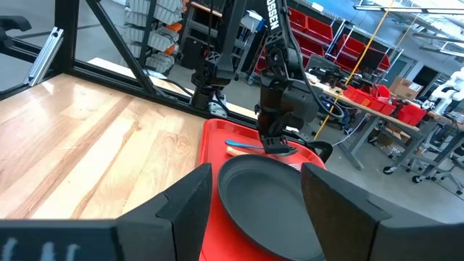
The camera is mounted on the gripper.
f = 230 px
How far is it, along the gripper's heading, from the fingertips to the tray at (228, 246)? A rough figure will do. approximately 15 centimeters
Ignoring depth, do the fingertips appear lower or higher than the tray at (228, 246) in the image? higher
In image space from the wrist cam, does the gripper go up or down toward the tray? down
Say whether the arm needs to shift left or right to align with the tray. left
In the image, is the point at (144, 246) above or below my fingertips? below
